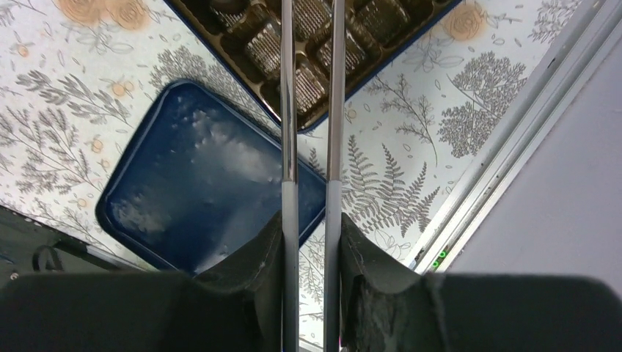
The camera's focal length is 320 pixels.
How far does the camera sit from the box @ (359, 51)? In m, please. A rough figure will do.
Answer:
approx. 0.26 meters
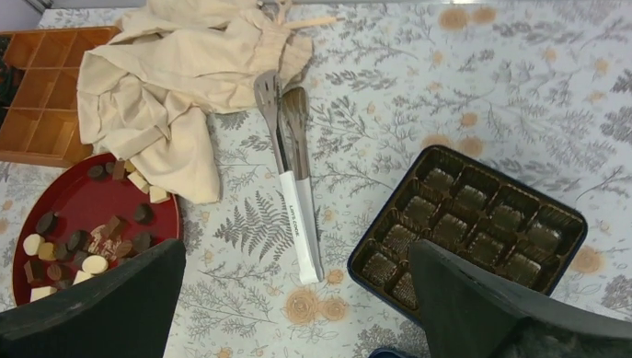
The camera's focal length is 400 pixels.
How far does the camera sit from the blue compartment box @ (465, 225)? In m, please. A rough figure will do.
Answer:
approx. 0.47 meters
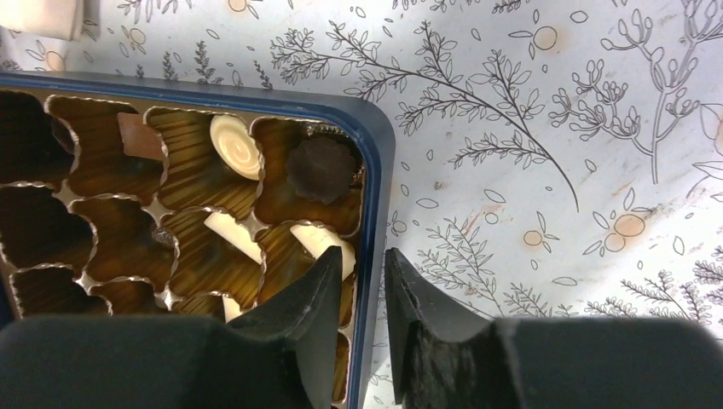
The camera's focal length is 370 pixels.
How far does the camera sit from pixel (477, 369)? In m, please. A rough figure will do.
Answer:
approx. 0.04 meters
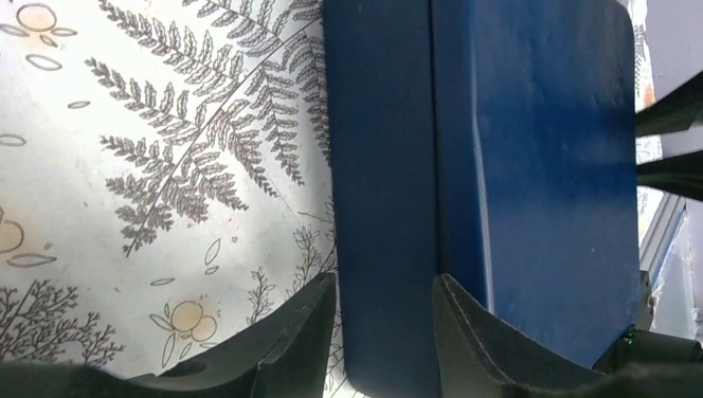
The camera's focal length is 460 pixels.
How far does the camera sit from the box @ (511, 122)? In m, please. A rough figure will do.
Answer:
approx. 0.16 meters
